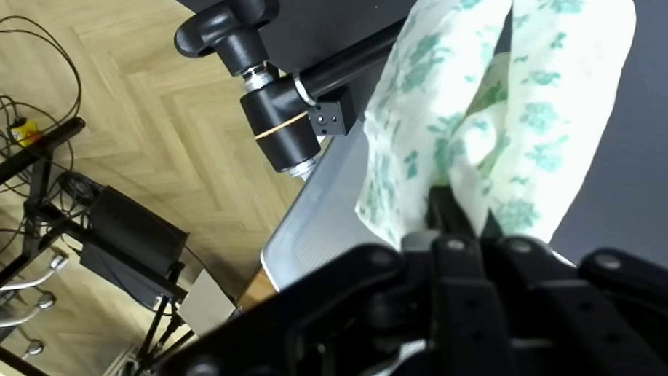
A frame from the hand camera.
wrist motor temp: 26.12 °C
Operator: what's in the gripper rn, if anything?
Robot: a white cloth with green floral print
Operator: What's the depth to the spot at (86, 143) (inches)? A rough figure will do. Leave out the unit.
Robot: 79
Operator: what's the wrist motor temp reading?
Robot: 26.12 °C
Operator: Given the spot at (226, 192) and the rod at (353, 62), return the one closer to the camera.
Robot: rod at (353, 62)
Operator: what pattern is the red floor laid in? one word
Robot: Herringbone, though the floor's tan
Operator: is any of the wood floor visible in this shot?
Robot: Yes, light wood flooring shows on the left side.
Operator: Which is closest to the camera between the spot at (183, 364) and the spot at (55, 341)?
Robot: spot at (183, 364)
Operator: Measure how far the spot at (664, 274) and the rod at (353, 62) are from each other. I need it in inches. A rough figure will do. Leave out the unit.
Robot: 10
